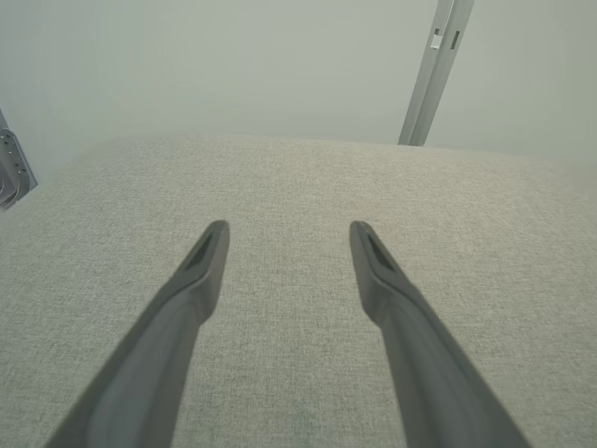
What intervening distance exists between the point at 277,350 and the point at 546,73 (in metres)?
0.886

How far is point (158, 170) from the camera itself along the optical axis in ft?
1.101

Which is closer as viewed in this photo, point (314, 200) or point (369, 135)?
point (314, 200)

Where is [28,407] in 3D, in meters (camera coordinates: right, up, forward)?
(-0.143, -0.098, 0.148)

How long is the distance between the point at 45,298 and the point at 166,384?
0.655 ft

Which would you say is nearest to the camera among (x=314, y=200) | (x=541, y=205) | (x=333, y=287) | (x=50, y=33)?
(x=333, y=287)

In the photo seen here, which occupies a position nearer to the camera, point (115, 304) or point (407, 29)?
point (115, 304)

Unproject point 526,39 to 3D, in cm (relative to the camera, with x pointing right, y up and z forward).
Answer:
(49.9, 40.3, 65.1)

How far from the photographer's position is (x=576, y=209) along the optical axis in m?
0.333

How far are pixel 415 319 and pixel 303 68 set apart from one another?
0.689 metres

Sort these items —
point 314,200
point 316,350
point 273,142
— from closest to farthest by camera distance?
point 316,350 < point 314,200 < point 273,142

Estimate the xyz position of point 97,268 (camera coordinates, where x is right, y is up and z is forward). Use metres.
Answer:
(-0.150, -0.034, 0.219)

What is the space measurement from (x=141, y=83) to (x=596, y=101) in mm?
1091

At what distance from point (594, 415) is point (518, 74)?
0.769 meters

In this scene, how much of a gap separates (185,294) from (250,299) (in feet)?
0.453

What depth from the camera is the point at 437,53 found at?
65.7 cm

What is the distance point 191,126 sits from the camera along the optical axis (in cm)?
71.7

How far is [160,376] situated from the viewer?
60 mm

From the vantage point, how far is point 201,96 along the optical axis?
67.8cm

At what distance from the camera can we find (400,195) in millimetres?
320

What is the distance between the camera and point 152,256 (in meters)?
0.231

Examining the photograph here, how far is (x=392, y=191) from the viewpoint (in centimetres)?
32.7
